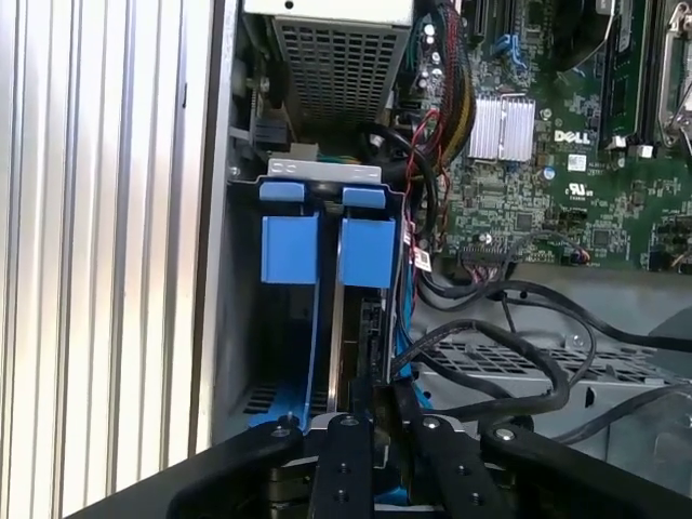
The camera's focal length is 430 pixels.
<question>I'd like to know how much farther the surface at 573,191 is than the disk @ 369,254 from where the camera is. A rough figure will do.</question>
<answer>The surface at 573,191 sits 0.14 m further back.</answer>
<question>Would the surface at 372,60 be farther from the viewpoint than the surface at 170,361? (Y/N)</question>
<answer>N</answer>
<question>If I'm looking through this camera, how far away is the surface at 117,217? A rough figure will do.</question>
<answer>The camera is 0.31 m from the surface at 117,217.</answer>
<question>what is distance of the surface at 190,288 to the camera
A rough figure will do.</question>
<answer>0.32 m.</answer>
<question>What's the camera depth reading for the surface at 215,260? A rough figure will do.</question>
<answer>The depth is 0.15 m.</answer>
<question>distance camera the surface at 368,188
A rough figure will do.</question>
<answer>Looks like 0.17 m.</answer>
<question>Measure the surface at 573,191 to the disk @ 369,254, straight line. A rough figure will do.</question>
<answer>Somewhere around 0.21 m.</answer>
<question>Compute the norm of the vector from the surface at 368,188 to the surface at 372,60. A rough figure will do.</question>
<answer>About 0.06 m apart.</answer>
